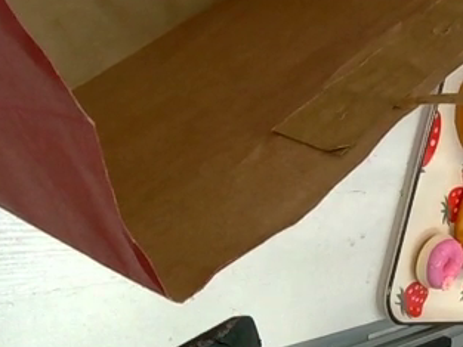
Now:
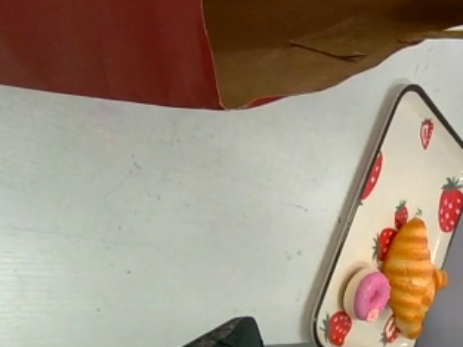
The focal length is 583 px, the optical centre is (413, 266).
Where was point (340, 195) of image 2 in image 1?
[400, 168]
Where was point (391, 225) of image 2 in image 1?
[459, 183]
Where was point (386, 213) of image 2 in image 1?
[453, 172]
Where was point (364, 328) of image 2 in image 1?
[441, 294]
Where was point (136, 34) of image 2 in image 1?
[83, 211]
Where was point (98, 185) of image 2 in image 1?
hidden
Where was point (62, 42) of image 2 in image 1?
[31, 196]
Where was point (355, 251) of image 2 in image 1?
[423, 219]
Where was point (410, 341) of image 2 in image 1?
out of view
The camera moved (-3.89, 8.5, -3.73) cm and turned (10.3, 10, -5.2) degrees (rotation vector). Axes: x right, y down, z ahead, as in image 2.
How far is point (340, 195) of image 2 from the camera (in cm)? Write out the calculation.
In image 1: (400, 168)
Lens distortion: small
Without the rotation = (400, 168) rotated by (-10.3, -10, 5.2) degrees = (302, 268)
Shift in y = 268 - 195 = 73 px
Pixels from centre = 268 - 266 = 2 px
Depth = (focal length * move down - pixels from centre * move ahead) / shift = (583 * 8.5 - 2 * (-3.73)) / 73 = (4955.5 - (-7.46)) / 73 = 4962.96 / 73 = 68.0 cm
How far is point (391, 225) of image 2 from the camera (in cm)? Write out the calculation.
In image 1: (459, 183)
Lens distortion: small
Without the rotation = (459, 183) rotated by (-10.3, -10, 5.2) degrees = (359, 288)
Shift in y = 288 - 225 = 63 px
Pixels from centre = 288 - 266 = 22 px
Depth = (focal length * move down - pixels from centre * move ahead) / shift = (583 * 8.5 - 22 * (-3.73)) / 63 = (4955.5 - (-82.06)) / 63 = 5037.56 / 63 = 80.0 cm
